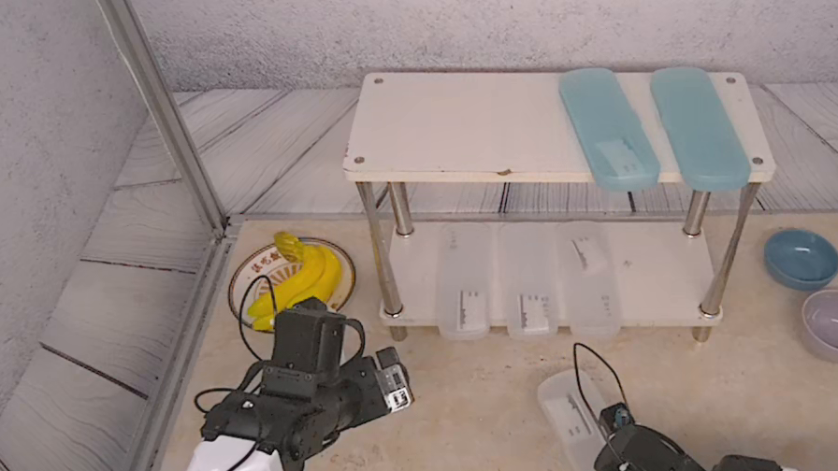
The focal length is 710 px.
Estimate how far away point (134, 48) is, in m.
0.99
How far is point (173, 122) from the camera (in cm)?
109.5
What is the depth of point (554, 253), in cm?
109.8
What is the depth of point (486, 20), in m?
1.00
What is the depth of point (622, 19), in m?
1.00
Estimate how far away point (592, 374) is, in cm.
103.7
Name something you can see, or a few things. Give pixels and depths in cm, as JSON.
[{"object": "white two-tier shelf", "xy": [505, 128], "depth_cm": 86.0}, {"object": "blue ceramic bowl", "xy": [800, 258], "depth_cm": 114.8}]
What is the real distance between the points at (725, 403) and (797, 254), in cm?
30.9
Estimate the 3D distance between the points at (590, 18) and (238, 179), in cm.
65.4
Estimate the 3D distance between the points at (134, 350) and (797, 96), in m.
1.07
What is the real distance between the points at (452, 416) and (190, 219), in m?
0.60
